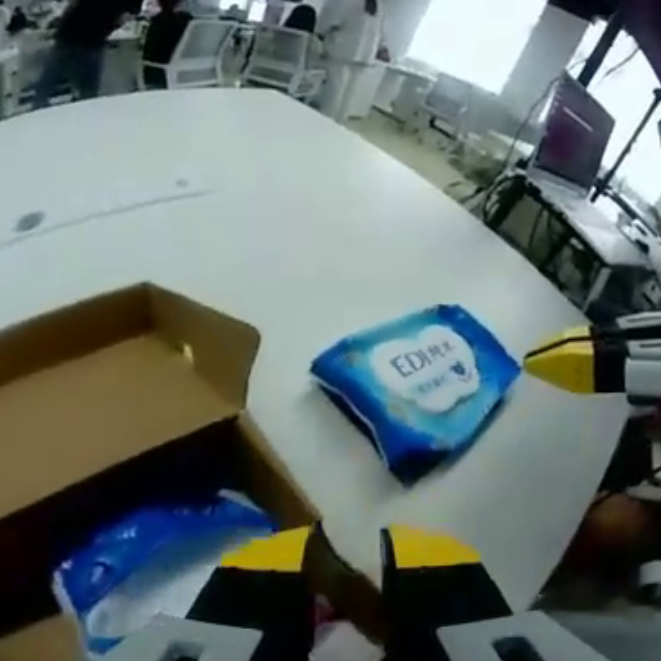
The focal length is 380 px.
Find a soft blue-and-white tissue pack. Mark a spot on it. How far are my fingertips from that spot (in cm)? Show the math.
Where the fingertips would meet: at (343, 507), depth ≈ 12.4 cm
Soft blue-and-white tissue pack: at (418, 380), depth ≈ 29.1 cm
Forward = object depth - fingertip depth = 29.1 - 12.4 = 16.7 cm
Right of the fingertips ≈ 5.5 cm
Down from the fingertips ≈ -3.5 cm
Straight-line distance = √(forward² + right² + down²) = √(16.7² + 5.5² + (-3.5)²) = 17.9 cm
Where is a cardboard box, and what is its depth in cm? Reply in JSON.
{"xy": [94, 409], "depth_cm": 17.1}
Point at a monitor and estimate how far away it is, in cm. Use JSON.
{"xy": [575, 130], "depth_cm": 60.0}
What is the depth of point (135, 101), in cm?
61.7
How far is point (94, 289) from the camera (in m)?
0.288
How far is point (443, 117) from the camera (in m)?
3.657
